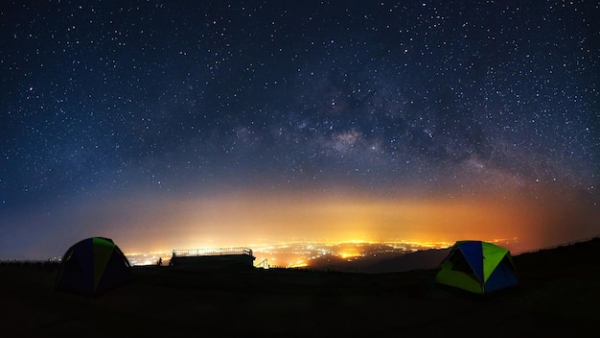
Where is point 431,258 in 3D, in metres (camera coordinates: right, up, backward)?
(30.18, -20.52, -70.62)

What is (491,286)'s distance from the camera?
1202 centimetres

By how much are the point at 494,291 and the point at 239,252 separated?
1054 inches

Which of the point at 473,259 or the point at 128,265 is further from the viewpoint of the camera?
the point at 128,265

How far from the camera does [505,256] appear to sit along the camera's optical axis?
12.8 meters

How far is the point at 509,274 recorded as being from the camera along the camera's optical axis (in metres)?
12.8

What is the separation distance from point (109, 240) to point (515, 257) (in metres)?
24.8

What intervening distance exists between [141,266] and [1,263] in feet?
40.6

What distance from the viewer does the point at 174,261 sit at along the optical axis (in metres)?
31.0

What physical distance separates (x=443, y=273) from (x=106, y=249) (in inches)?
612

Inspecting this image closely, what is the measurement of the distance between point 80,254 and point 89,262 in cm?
55

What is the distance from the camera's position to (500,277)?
12422mm

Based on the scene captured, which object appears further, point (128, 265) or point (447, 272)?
point (128, 265)

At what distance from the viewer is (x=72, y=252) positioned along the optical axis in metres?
14.0

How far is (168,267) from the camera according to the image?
78.2 ft

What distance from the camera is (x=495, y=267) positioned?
1234 cm

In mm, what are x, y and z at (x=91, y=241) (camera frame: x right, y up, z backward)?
(-9706, -3369, -14359)

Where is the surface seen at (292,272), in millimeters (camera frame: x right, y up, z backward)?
(-468, -6702, -20062)

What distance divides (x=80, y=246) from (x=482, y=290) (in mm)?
17234

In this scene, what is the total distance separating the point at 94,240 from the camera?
1445cm
